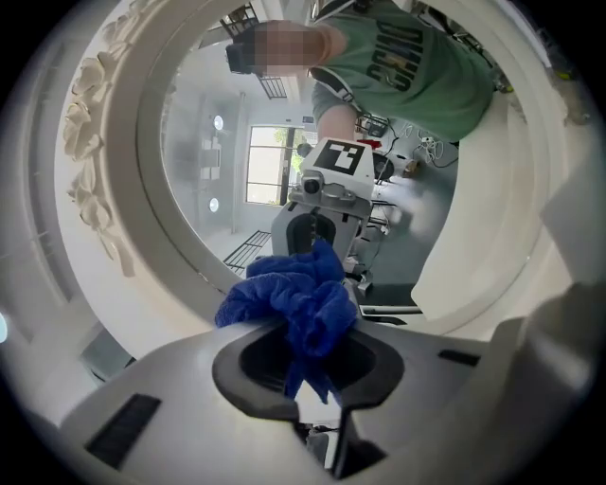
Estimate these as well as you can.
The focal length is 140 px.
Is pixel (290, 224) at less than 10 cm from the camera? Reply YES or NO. NO.
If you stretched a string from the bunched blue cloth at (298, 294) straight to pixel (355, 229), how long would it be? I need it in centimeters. 8.6 cm.
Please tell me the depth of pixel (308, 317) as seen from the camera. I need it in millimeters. 85 mm.
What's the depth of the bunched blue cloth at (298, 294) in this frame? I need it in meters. 0.092 m.
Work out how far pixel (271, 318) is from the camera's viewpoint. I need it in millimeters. 87 mm.
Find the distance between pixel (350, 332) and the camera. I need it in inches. 2.9 in.
